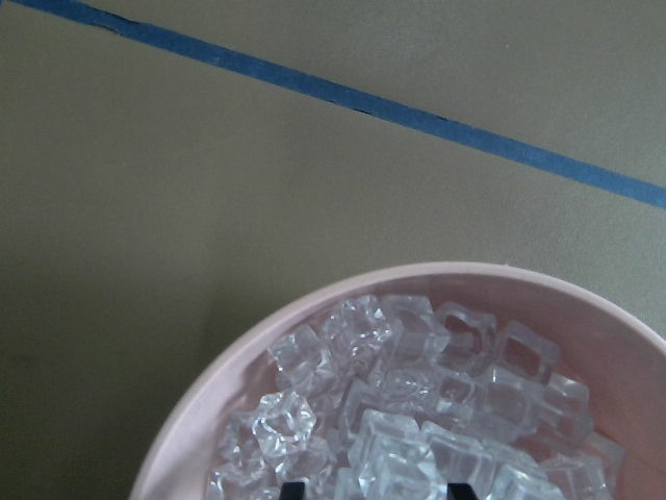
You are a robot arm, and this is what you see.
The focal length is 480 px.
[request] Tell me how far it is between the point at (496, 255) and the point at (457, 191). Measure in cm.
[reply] 3.8cm
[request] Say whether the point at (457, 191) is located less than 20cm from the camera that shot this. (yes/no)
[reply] no
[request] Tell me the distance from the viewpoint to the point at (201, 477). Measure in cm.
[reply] 18.9cm
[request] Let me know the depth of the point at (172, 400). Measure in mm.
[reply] 238mm
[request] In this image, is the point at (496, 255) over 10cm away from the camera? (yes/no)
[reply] yes
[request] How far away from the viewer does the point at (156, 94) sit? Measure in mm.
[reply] 238mm
